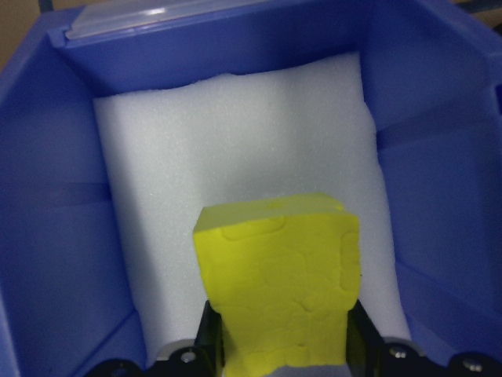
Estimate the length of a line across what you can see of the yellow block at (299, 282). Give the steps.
Physical size ≈ 5.6 cm
Edges: (207, 294), (359, 275)
Apparent size = √((359 − 207)² + (294 − 275)²) = 153 px
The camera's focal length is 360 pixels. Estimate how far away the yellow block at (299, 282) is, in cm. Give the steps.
Distance = focal length × physical size ÷ apparent size = 360 × 5.6 ÷ 153 = 13.2 cm
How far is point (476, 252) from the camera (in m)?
0.15
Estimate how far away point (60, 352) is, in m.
0.15
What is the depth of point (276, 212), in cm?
13.4
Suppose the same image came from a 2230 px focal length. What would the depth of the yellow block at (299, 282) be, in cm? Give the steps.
Distance = focal length × physical size ÷ apparent size = 2230 × 5.6 ÷ 153 = 81.6 cm
